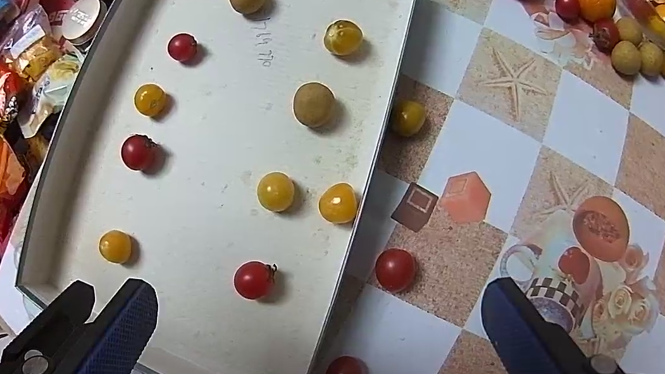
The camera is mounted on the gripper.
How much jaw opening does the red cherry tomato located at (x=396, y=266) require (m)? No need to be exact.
about 0.02 m

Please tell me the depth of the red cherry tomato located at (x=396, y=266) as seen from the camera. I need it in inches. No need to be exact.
about 8 in

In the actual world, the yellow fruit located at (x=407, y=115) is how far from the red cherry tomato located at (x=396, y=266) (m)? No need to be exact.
about 0.09 m

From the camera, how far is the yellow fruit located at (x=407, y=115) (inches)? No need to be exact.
about 9 in

